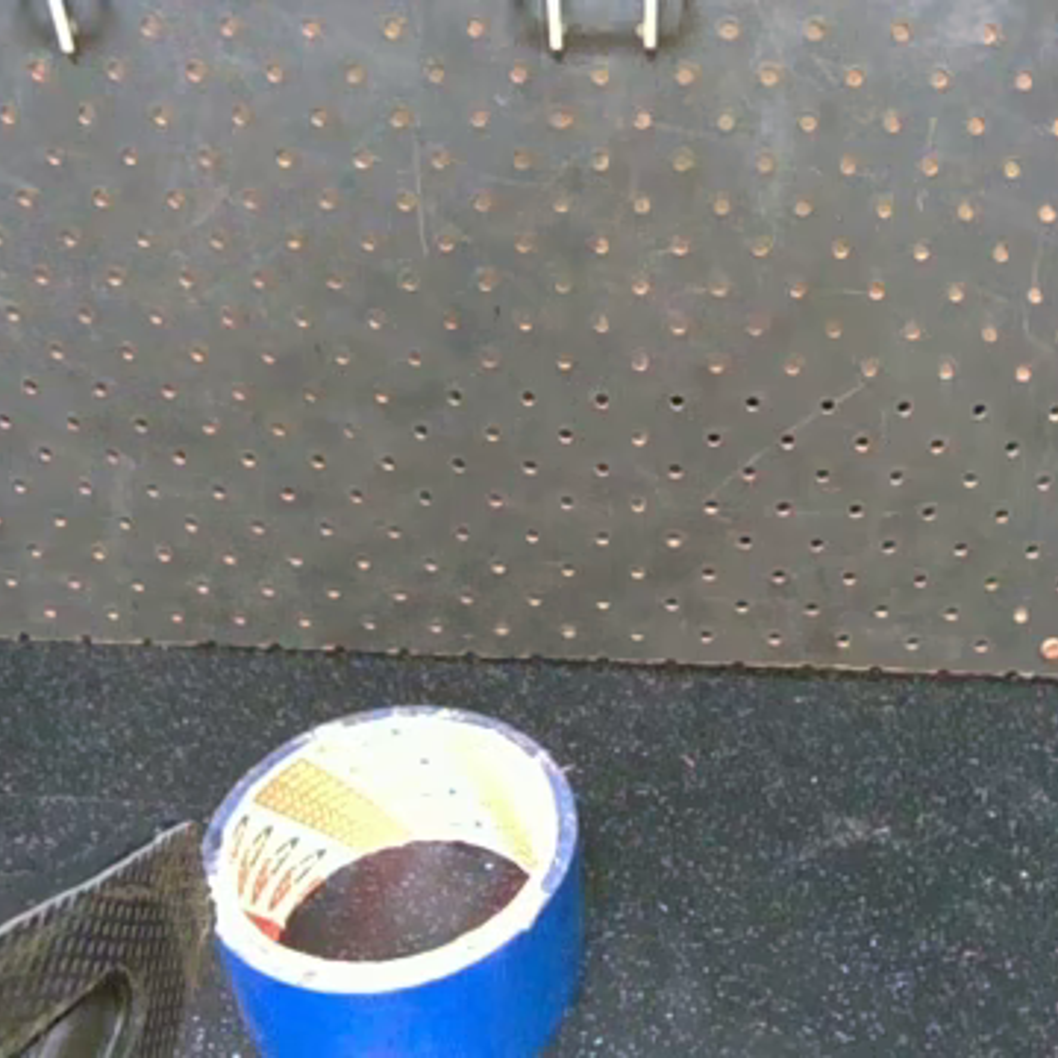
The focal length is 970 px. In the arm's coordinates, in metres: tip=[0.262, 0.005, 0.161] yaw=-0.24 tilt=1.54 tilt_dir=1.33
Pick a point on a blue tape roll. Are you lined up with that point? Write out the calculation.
Blue tape roll: pixel (398, 883)
Going straight down, the gripper lands: below the picture
Offset right in the picture: about -0.073 m
Offset up in the picture: about 0.118 m
Picture right, in the arm's axes = (cos(yaw), sin(yaw)) = (cos(-0.24), sin(-0.24)) = (0.971, -0.238)
Picture up, in the arm's axes = (-sin(yaw), cos(yaw)) = (0.238, 0.971)
Move = offset right * picture right + offset up * picture up = -0.073 * (0.971, -0.238) + 0.118 * (0.238, 0.971) = (-0.043, 0.132) m
Goal = tip + move = (0.262, 0.005) + (-0.043, 0.132) = (0.219, 0.137) m
Length of the move = sqrt((-0.043)^2 + 0.132^2) = 0.139 m
Lined up (within 0.02 m)? 0.139 >= 0.02, so no
